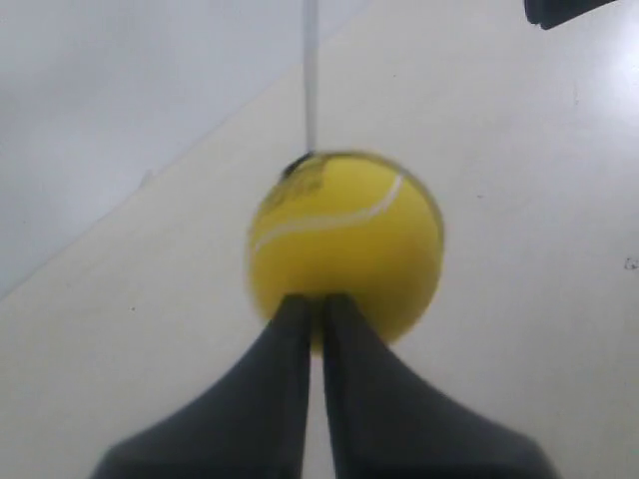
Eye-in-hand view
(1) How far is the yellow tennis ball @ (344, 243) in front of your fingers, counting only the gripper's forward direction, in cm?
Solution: Approx. 2.5 cm.
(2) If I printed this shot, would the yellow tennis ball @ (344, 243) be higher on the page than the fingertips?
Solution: Yes.
